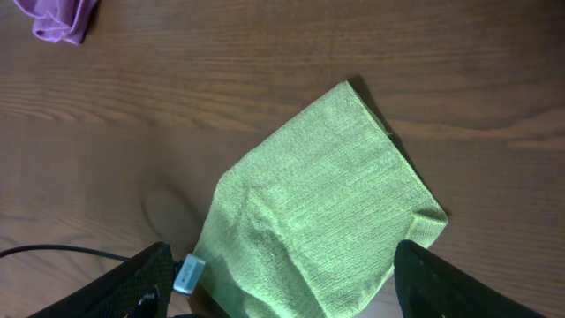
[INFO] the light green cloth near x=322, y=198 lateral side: right
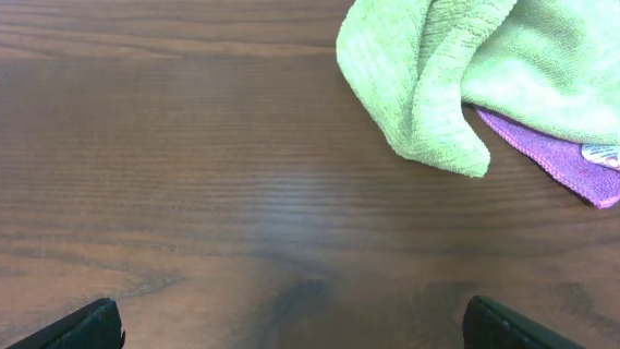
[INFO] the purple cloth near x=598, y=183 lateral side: right
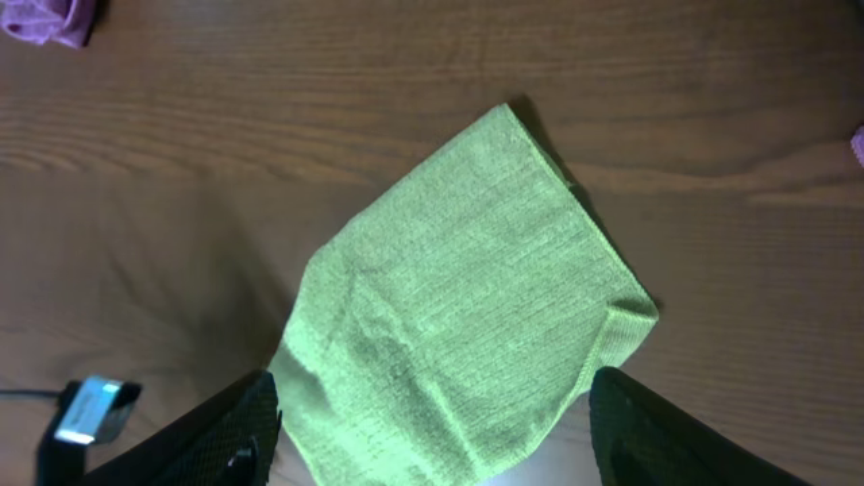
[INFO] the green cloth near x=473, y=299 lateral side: right
